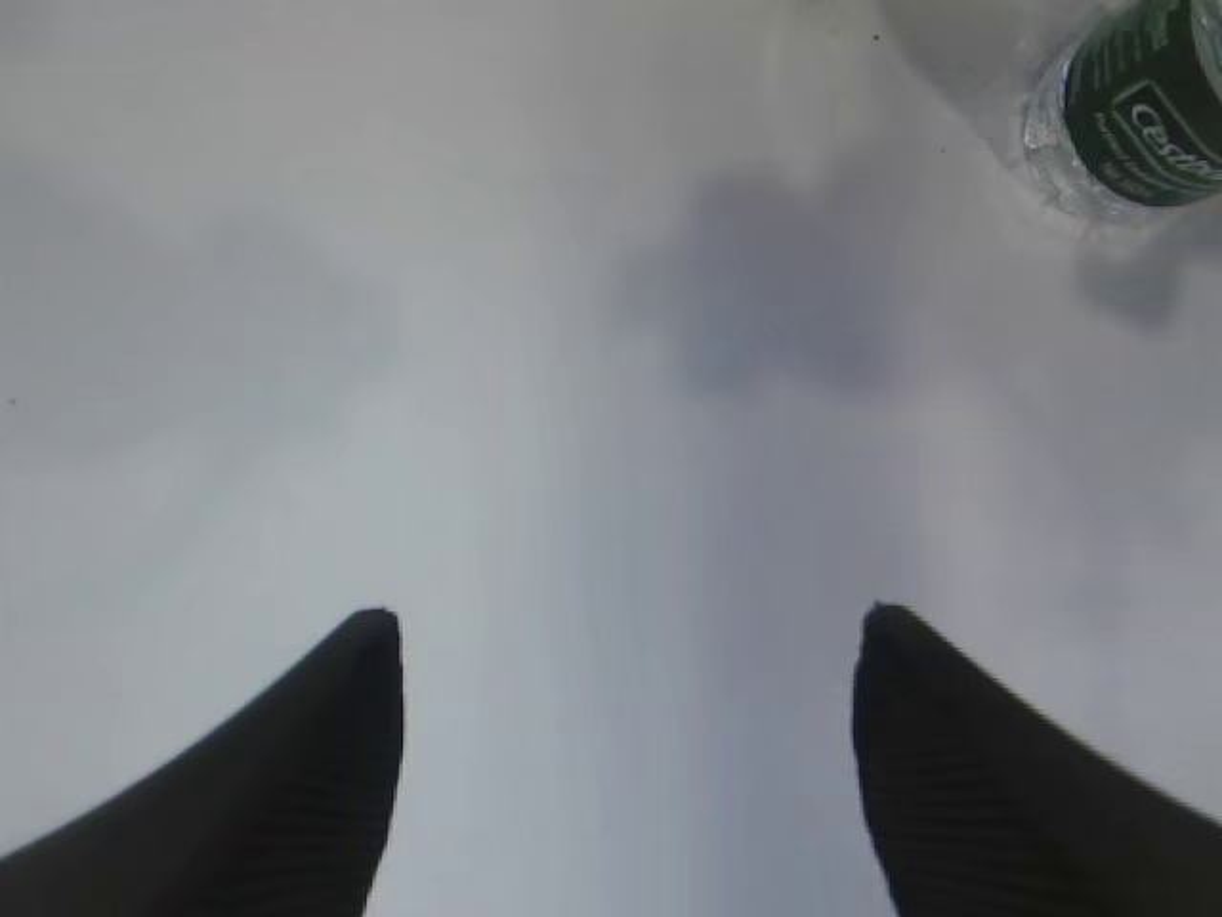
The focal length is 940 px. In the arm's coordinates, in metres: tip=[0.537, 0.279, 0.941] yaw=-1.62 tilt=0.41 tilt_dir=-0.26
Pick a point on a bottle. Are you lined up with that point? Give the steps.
Bottle: at (1142, 98)
Going straight down, the gripper lands at: (570, 550)
Gap right in the picture ≈ 0.141 m
Gap up in the picture ≈ 0.121 m
Picture right, in the arm's axes = (cos(yaw), sin(yaw)) = (cos(-1.62), sin(-1.62)) = (-0.049, -0.999)
Picture up, in the arm's axes = (-sin(yaw), cos(yaw)) = (0.999, -0.049)
Move = gap right · picture right + gap up · picture up = 0.141 · (-0.049, -0.999) + 0.121 · (0.999, -0.049) = (0.114, -0.147) m
New position = tip + move = (0.537, 0.279) + (0.114, -0.147) = (0.651, 0.132) m
Length of the move = √(0.114² + (-0.147)²) = 0.186 m
Lined up (within 0.02 m)? 0.186 ≥ 0.02, so no
